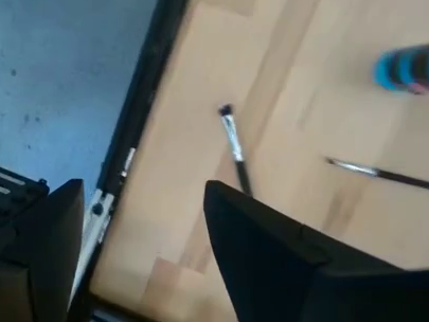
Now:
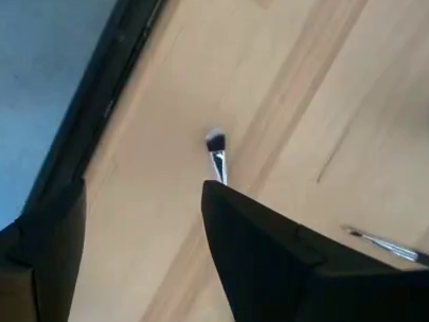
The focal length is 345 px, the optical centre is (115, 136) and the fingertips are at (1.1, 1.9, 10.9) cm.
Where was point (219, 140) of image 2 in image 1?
[227, 108]
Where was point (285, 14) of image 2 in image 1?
[263, 18]
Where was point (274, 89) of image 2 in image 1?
[262, 69]
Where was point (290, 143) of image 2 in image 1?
[278, 104]
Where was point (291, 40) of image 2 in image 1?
[270, 35]
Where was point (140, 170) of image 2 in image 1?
[175, 135]
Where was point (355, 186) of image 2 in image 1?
[327, 129]
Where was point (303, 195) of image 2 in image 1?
[292, 138]
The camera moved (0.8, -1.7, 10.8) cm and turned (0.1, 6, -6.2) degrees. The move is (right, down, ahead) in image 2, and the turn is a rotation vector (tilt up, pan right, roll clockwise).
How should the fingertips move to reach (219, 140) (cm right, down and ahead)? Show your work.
In image 1: (227, 108)
Lens distortion: small
With the camera's turn undone = (227, 108) rotated by (-0.1, -6, 6.2) degrees = (191, 119)
Parallax in x = 191 - 219 = -28 px
Pixels from centre = 191 - 115 = 76 px
Depth = (focal length · move right - pixels from centre · move ahead) / parallax = (345 · 0.8 - 76 · 10.8) / (-28) = (276 - 820.8) / (-28) = -544.8 / (-28) = 19.5 cm
Right of the camera = (x - centre x) · depth / focal length = (219 - 115) · 19.5 / 345 = 5.9 cm
Down from the camera = (y - centre y) · depth / focal length = (140 - 136) · 19.5 / 345 = 0.2 cm
From the fingertips = (right, down, depth) - fingertips = (5.9, 0.2, 19.5) - (1.1, 1.9, 10.9) = (4.8, -1.7, 8.6) cm
Between the fingers? no
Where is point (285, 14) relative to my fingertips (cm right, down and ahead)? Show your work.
In image 1: (263, 18)
Lens distortion: small
With the camera's turn undone = (263, 18) rotated by (-0.1, -6, 6.2) degrees = (233, 37)
Parallax in x = 233 - 285 = -52 px
Pixels from centre = 233 - 115 = 118 px
Depth = (focal length · move right - pixels from centre · move ahead) / parallax = (345 · 0.8 - 118 · 10.8) / (-52) = (276 - 1274.4) / (-52) = -998.4 / (-52) = 19.2 cm
Right of the camera = (x - centre x) · depth / focal length = (285 - 115) · 19.2 / 345 = 9.5 cm
Down from the camera = (y - centre y) · depth / focal length = (14 - 136) · 19.2 / 345 = -6.8 cm
From the fingertips = (right, down, depth) - fingertips = (9.5, -6.8, 19.2) - (1.1, 1.9, 10.9) = (8.4, -8.7, 8.3) cm
Between the fingers? no
